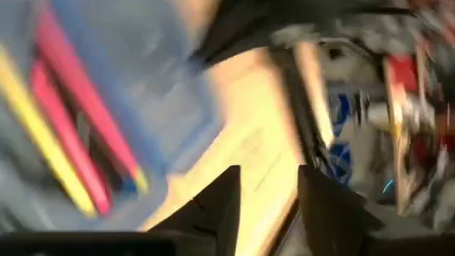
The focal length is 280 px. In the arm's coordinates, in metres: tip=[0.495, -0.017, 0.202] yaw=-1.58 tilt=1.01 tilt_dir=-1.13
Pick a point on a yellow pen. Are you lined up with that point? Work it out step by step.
Yellow pen: at (9, 85)
Going straight down, the gripper lands at: (71, 154)
Error right in the picture ≈ -0.037 m
Error up in the picture ≈ 0.049 m
Picture right, in the arm's axes = (cos(yaw), sin(yaw)) = (cos(-1.58), sin(-1.58)) = (-0.009, -1.000)
Picture up, in the arm's axes = (-sin(yaw), cos(yaw)) = (1.000, -0.009)
Move = error right × picture right + error up × picture up = -0.037 × (-0.009, -1.000) + 0.049 × (1.000, -0.009) = (0.049, 0.037) m
New position = tip + move = (0.495, -0.017) + (0.049, 0.037) = (0.544, 0.020) m
Distance to move = √(0.049² + 0.037²) = 0.061 m
Lined up (within 0.02 m)? 0.061 ≥ 0.02, so no
